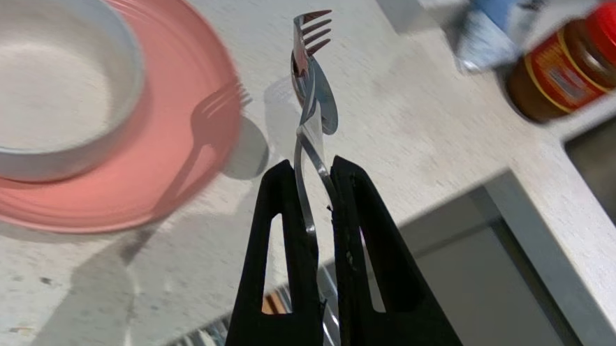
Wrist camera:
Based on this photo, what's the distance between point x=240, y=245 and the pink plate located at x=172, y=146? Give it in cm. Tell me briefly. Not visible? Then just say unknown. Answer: 7.9 cm or so.
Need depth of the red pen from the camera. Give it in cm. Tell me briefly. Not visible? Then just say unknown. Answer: unknown
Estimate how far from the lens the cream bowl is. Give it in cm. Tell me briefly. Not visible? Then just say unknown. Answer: Somewhere near 27.0 cm.
